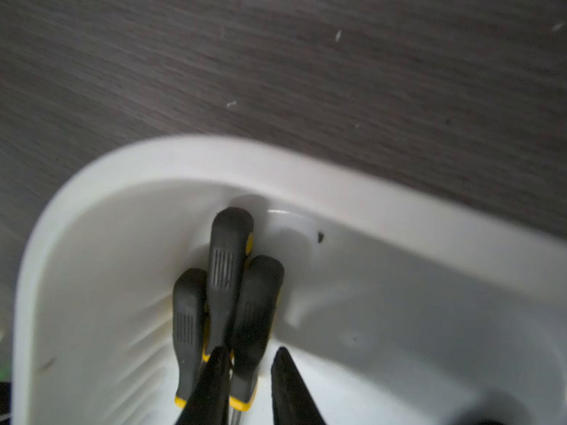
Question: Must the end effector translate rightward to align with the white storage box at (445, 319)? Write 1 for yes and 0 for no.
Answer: 1

